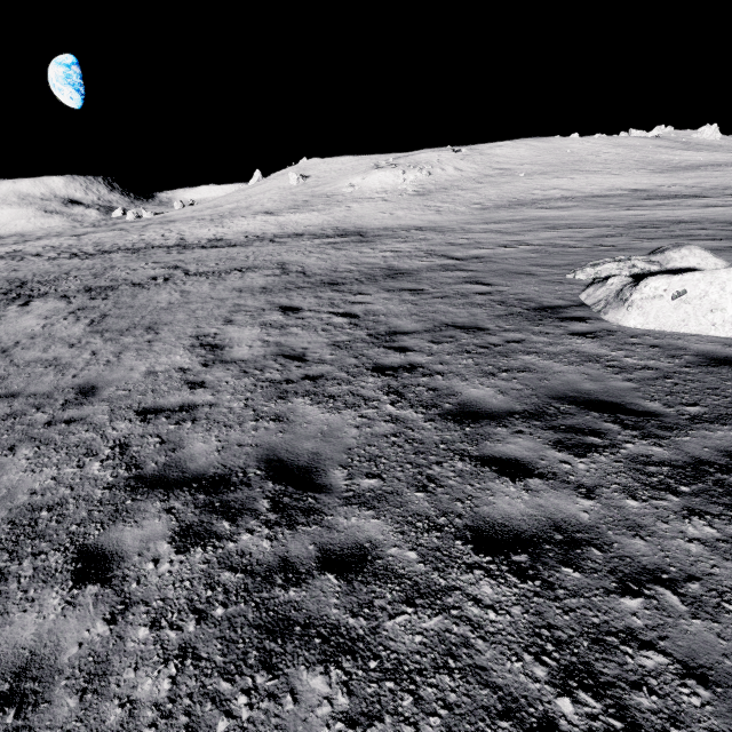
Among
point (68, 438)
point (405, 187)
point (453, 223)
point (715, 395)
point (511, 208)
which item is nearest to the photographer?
point (715, 395)

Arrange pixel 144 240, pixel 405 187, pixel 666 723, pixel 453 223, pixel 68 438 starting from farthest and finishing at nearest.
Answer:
pixel 405 187 → pixel 144 240 → pixel 453 223 → pixel 68 438 → pixel 666 723

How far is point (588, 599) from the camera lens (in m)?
2.51

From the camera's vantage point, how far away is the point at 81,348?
32.7 ft

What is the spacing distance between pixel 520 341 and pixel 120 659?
7.30m

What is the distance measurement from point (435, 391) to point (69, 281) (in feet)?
76.8

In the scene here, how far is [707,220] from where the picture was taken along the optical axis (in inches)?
779

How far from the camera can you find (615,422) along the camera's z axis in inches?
175

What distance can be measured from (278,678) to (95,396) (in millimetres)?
6895

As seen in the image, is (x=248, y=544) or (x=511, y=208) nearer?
(x=248, y=544)

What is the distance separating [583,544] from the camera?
2.91m

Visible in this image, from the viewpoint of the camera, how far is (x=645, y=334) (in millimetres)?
6977

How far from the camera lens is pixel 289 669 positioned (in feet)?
7.68

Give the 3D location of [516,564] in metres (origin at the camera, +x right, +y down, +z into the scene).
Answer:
(1.16, 1.53, 2.83)

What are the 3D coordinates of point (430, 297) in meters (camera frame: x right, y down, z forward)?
(1.98, -2.08, 11.20)

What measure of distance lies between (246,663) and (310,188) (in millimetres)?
68614

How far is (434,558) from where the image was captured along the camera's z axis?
117 inches

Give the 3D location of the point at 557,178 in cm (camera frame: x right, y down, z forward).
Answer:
(2244, -2191, 4288)

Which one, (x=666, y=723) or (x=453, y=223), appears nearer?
(x=666, y=723)

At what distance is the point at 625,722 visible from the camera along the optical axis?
6.25ft

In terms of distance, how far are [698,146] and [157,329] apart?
270 feet

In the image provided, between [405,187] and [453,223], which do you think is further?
[405,187]

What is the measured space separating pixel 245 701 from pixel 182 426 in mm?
4224
